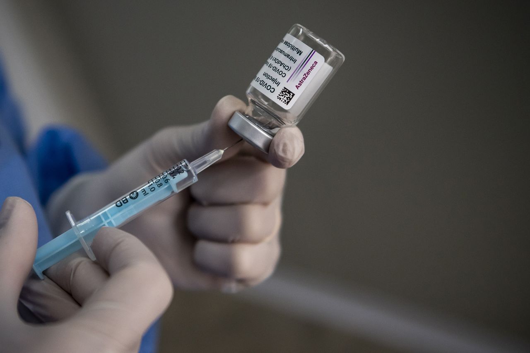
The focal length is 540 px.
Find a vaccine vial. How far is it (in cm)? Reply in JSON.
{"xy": [285, 86], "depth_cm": 19.2}
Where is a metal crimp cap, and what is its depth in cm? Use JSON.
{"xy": [251, 131], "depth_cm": 20.4}
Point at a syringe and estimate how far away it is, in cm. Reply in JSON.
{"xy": [122, 209], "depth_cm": 21.3}
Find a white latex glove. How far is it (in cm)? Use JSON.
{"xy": [204, 210], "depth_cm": 26.0}
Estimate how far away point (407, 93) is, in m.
0.301
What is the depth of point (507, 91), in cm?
28.1
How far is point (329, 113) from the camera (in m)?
0.330
